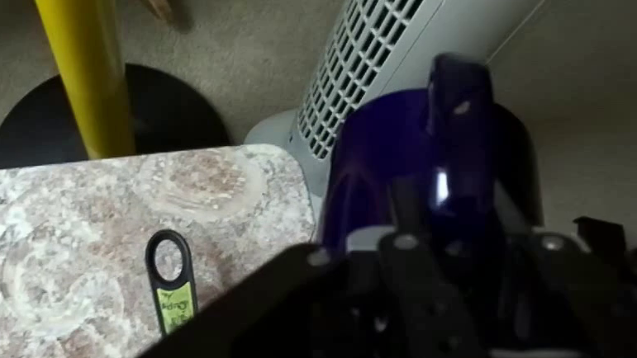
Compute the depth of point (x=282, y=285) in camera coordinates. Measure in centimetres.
11.1

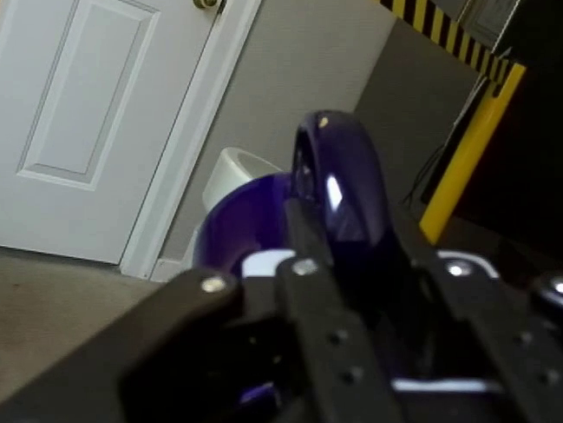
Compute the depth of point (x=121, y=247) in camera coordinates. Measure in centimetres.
201.6

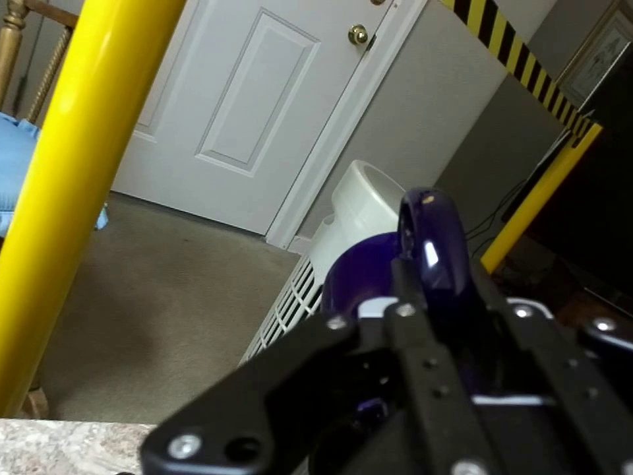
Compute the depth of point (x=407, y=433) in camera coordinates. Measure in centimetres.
8.6

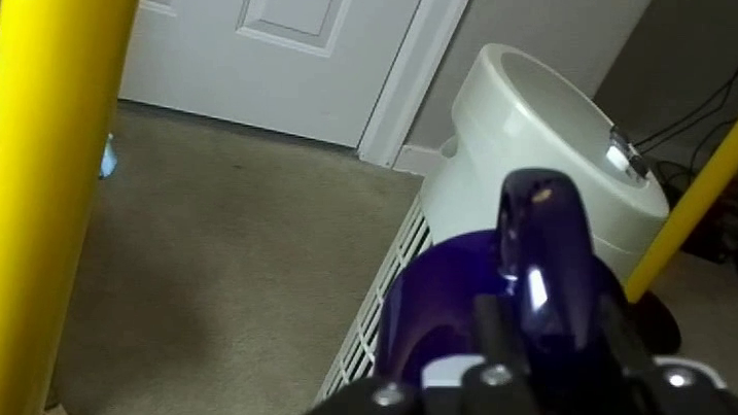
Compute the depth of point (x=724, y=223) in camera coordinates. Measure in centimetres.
259.7

